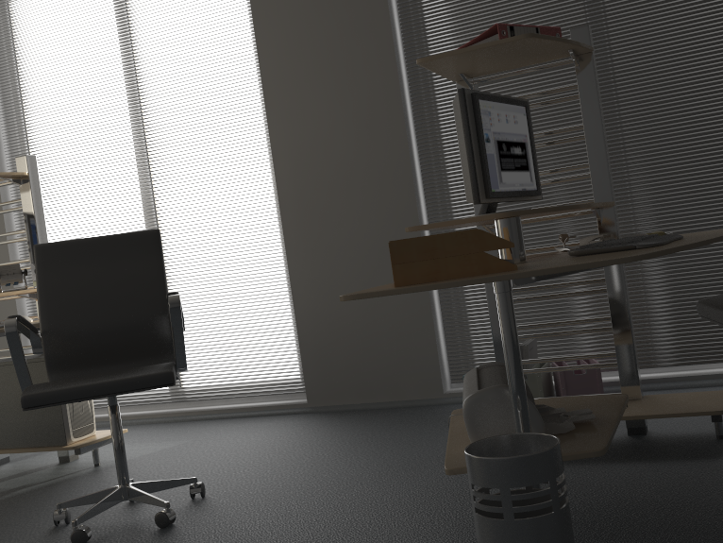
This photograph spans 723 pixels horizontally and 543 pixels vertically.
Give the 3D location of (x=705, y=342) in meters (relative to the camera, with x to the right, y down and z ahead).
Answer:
(1.61, 0.33, 3.91)

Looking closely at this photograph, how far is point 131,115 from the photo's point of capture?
5.11m

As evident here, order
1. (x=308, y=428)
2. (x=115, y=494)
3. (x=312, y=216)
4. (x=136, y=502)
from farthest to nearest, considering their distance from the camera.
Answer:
(x=312, y=216) > (x=308, y=428) > (x=136, y=502) > (x=115, y=494)

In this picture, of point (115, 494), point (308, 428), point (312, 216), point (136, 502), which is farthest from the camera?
point (312, 216)

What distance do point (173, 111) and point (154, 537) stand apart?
2.87 metres

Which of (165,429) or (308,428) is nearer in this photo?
(308,428)

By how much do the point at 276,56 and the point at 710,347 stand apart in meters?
2.70

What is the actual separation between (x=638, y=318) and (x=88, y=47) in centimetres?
372

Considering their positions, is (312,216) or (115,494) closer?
(115,494)

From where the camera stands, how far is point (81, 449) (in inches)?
156

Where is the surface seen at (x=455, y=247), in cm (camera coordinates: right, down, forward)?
(23, -6, 208)

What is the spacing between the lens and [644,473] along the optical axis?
2.69 meters

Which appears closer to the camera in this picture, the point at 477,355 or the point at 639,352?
the point at 639,352

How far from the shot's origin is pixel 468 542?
2312mm

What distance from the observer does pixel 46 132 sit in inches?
211

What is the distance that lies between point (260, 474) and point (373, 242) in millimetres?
1498

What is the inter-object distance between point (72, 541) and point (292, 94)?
8.65 ft

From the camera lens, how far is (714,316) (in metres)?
2.40

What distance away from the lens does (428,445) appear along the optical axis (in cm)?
350

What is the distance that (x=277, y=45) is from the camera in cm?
459

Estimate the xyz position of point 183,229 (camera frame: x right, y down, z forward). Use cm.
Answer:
(-109, -26, 513)

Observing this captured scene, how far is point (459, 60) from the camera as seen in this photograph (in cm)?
296

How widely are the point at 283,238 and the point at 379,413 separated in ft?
3.70
